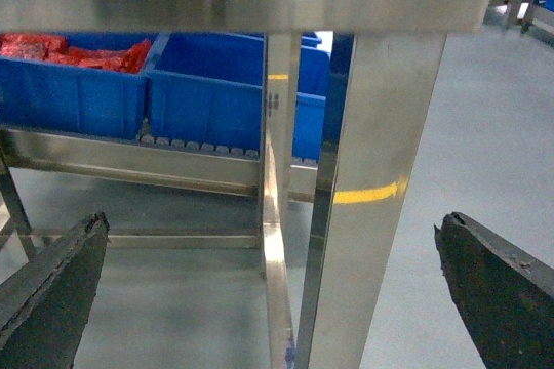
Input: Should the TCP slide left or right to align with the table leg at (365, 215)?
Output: right
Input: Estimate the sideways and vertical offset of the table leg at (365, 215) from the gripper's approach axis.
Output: right by 2.2 inches, down by 2.7 inches
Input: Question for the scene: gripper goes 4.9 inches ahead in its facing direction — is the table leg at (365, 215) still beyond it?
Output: no
